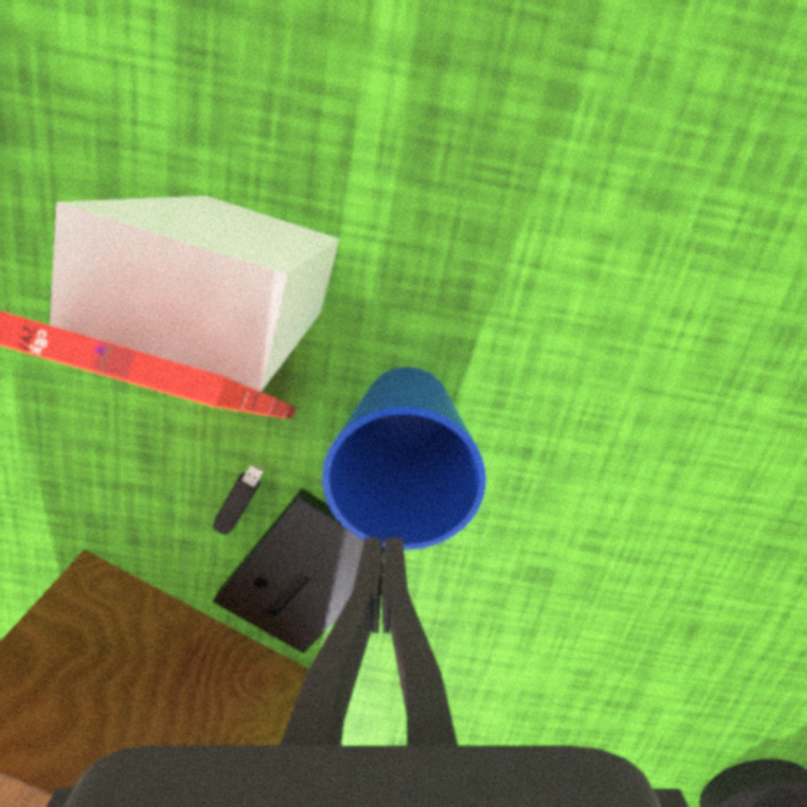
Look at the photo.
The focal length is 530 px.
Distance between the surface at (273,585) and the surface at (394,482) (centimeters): 12.6 centimeters
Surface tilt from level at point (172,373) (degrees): 26 deg
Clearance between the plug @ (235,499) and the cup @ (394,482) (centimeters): 6.6 centimeters
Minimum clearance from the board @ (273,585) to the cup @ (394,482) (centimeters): 5.5 centimeters
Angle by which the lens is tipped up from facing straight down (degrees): 22 deg
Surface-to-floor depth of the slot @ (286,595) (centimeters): 0.5 centimeters
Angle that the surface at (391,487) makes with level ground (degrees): 82 deg
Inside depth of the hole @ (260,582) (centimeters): 0.9 centimeters
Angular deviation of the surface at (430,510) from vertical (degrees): 8 deg
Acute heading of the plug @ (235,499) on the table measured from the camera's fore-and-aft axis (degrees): 29 deg
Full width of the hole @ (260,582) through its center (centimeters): 0.9 centimeters
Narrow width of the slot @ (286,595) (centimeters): 0.9 centimeters
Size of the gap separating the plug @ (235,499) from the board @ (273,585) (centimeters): 1.8 centimeters
